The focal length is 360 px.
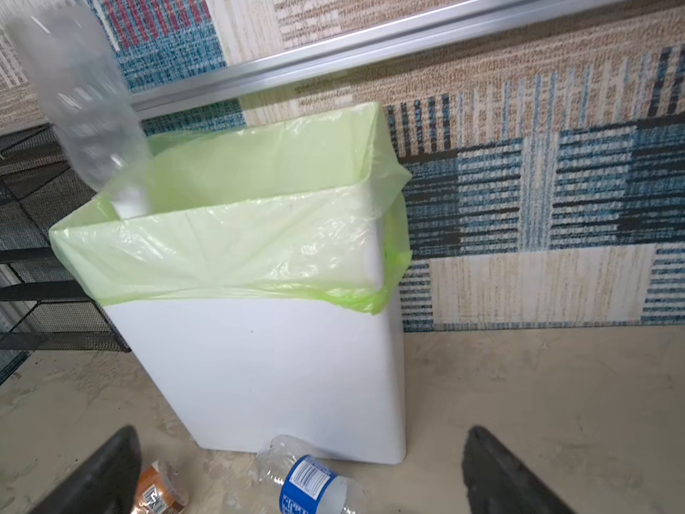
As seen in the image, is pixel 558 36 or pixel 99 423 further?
pixel 99 423

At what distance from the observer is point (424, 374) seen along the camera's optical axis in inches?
19.60

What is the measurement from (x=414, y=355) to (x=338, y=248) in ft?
1.072

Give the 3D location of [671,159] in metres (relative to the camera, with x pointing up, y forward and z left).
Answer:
(0.096, 0.417, -0.340)

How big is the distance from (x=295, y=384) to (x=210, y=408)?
0.124 m

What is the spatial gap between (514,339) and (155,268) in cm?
46.1

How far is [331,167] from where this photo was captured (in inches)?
17.08

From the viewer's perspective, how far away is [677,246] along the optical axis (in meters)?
0.464

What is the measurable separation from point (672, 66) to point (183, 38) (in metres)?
0.502

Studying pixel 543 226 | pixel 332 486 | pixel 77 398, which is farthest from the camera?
pixel 77 398

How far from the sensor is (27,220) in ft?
1.930

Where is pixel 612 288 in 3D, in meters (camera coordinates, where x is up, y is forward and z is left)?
(-0.037, 0.504, -0.339)

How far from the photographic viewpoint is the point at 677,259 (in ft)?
1.550

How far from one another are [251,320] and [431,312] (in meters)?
0.338

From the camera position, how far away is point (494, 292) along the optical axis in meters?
0.535

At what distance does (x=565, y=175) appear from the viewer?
17.37 inches

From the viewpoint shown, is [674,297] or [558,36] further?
[674,297]

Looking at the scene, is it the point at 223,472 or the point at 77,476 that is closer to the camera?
the point at 77,476

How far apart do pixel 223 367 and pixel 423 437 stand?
24.2cm

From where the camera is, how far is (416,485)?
0.394m

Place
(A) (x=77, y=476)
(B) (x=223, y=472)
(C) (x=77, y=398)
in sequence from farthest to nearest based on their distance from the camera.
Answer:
1. (C) (x=77, y=398)
2. (B) (x=223, y=472)
3. (A) (x=77, y=476)

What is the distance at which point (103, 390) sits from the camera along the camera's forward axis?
1.878 feet

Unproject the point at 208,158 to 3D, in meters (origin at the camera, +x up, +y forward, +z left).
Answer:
(0.119, 0.447, 0.174)
